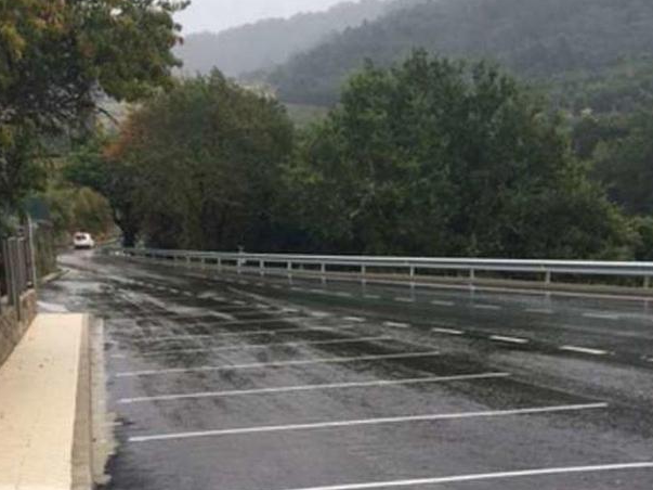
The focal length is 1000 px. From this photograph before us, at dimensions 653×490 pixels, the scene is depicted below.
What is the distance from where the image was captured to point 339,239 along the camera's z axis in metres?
50.4

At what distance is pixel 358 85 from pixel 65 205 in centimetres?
3560

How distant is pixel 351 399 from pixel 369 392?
405 mm

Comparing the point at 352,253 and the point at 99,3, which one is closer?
the point at 99,3

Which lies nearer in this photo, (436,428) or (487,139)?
(436,428)

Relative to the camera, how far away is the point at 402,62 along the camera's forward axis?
5612cm

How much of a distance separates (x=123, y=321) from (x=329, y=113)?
3136 centimetres

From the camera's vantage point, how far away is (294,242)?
61.4 metres

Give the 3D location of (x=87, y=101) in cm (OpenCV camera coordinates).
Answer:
(-378, -227, 1590)

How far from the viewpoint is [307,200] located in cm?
5068

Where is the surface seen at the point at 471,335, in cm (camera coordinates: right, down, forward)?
(234, 146, 1618)

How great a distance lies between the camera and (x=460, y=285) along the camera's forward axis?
30159 millimetres

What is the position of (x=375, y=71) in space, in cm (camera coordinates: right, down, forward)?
(258, -922, 5323)

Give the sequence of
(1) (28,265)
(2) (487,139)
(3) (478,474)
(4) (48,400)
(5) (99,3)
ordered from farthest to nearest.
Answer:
(2) (487,139)
(1) (28,265)
(5) (99,3)
(4) (48,400)
(3) (478,474)

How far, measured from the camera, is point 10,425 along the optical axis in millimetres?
9868

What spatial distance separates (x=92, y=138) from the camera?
17730 mm

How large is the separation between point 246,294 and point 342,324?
38.1ft

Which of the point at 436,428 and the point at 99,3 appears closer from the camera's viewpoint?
the point at 436,428

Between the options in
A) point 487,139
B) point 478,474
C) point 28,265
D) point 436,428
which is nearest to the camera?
point 478,474

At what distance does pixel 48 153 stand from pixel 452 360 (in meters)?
9.88

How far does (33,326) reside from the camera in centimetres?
2074

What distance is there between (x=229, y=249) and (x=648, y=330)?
165 feet

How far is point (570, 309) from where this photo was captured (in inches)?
799
